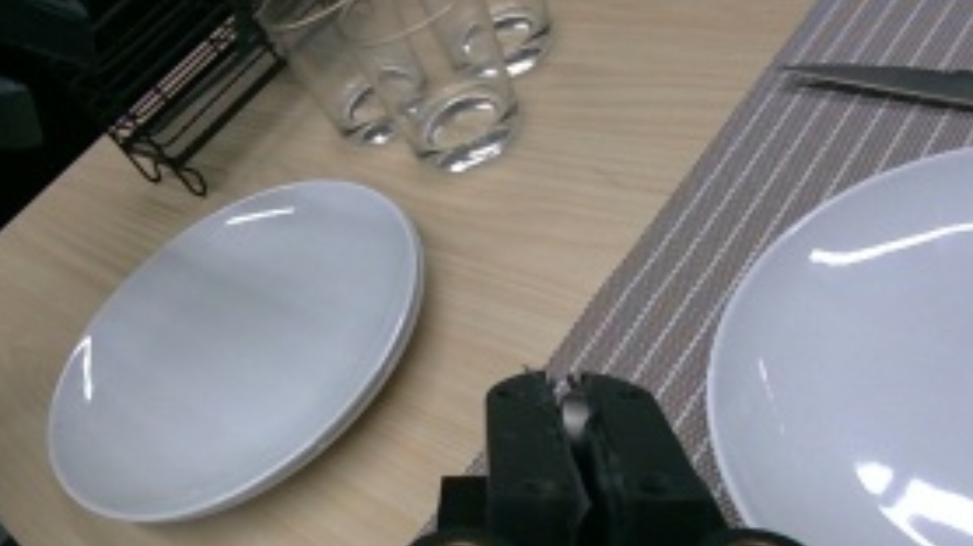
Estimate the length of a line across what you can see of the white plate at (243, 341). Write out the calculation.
Physical size ≈ 19.7 cm
Opposite edges: (69, 493), (402, 215)
Apparent size = sqrt((402 - 69)^2 + (493 - 215)^2) = 434 px
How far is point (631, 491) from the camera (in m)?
0.077
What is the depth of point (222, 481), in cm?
32.5
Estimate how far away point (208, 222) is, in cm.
43.1
